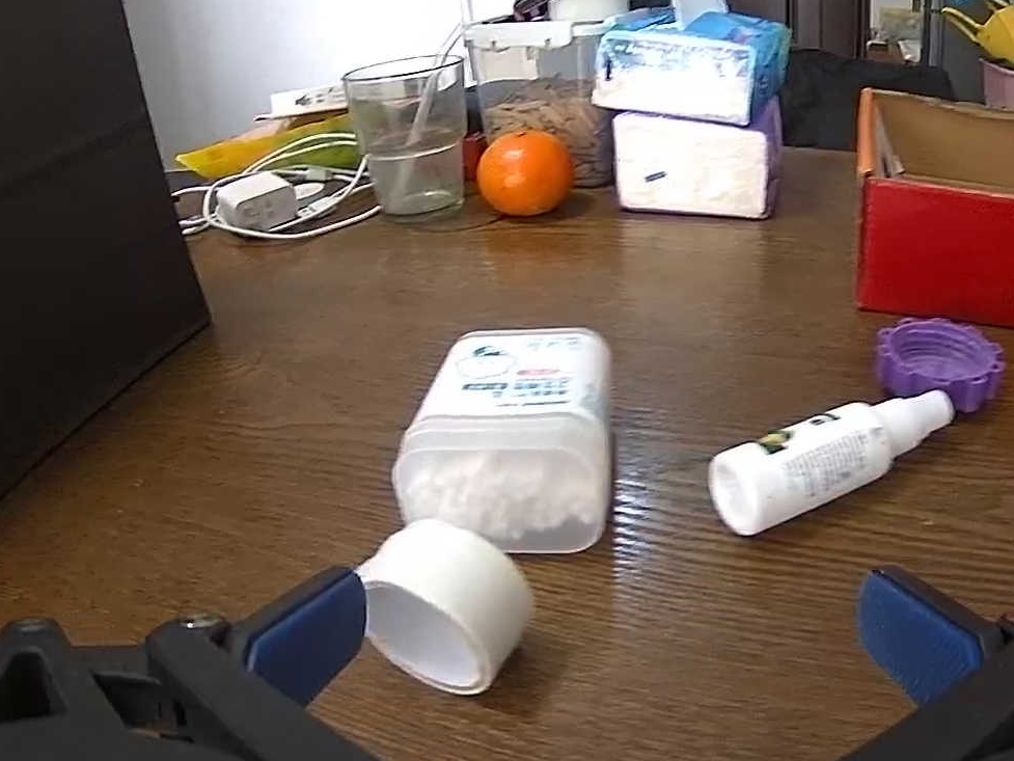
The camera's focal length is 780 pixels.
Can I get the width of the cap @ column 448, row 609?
~4.3 centimeters
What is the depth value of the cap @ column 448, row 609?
~17.8 centimeters
